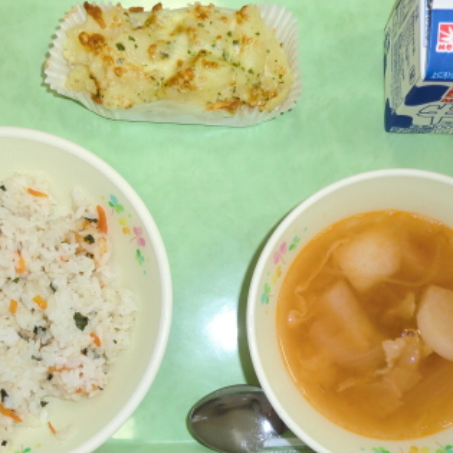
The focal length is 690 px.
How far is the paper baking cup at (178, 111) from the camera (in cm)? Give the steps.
Edges: (44, 64), (300, 64)
True size ≈ 13.1 cm
Size in the image = 300 - 44 = 256 px
Distance = focal length · true size / size in the image = 690 · 13.1 / 256 = 35.3 cm
